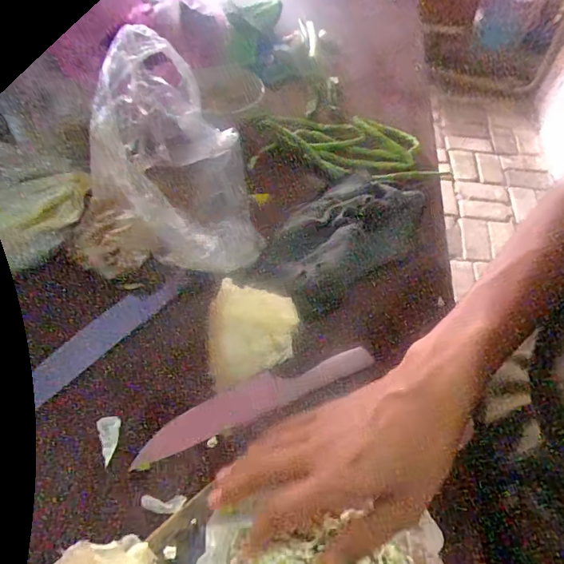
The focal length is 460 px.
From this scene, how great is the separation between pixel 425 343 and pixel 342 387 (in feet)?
0.374

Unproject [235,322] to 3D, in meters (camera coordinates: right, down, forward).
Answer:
(-0.042, 0.036, 0.411)

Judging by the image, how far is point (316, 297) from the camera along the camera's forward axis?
1.527ft

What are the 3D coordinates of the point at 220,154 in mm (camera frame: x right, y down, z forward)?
(-68, -142, 512)

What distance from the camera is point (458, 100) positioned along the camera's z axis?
6.812ft

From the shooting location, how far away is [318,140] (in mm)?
632

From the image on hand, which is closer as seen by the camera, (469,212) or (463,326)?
(463,326)

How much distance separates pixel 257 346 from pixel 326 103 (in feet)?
1.500

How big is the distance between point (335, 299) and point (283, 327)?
7.7 cm

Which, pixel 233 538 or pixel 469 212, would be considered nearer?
pixel 233 538

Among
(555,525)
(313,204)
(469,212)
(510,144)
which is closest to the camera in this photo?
(555,525)

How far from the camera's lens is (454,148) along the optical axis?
2.142 metres

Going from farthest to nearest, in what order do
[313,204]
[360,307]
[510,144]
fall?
1. [510,144]
2. [313,204]
3. [360,307]

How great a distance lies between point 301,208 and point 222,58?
37.5 centimetres

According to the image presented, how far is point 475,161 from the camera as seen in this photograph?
203.5cm

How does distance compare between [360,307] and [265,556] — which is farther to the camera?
[360,307]

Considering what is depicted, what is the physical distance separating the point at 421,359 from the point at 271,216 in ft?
0.893

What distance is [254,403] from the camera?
408 millimetres

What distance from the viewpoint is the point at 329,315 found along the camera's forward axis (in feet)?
1.496

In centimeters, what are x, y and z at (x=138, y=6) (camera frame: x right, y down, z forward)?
(-20.2, -38.7, 64.6)

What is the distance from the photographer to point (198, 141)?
19.77 inches

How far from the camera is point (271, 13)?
796 mm

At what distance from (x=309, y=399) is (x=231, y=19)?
60.8cm
